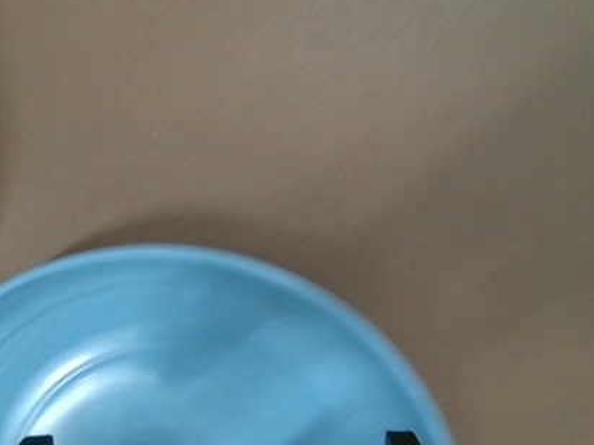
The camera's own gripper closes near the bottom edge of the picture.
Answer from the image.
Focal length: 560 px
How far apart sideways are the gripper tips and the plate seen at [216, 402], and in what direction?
0.003 metres to the left

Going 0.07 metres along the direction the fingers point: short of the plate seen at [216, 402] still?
No

